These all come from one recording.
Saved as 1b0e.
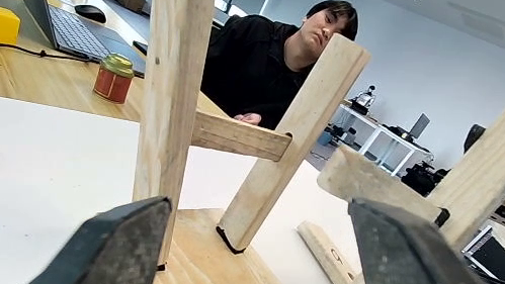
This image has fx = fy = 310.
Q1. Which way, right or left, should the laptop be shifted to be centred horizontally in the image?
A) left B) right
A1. B

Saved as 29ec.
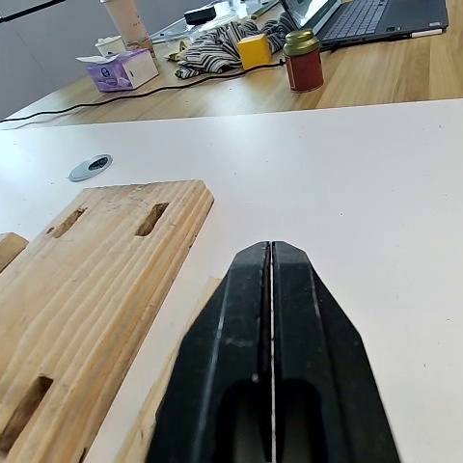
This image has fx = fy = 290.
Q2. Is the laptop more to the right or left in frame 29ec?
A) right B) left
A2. A

